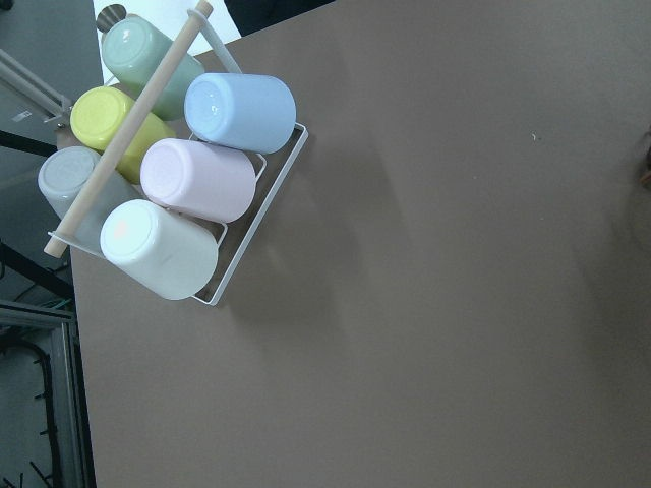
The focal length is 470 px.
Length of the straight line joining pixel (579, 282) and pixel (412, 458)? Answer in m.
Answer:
0.231 m
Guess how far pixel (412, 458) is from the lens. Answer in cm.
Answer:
44.3 cm
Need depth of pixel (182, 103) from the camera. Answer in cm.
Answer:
49.2 cm
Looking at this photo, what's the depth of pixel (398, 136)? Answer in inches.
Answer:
20.8 in
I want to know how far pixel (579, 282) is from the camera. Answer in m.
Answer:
0.453 m
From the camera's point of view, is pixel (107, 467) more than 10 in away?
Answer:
Yes
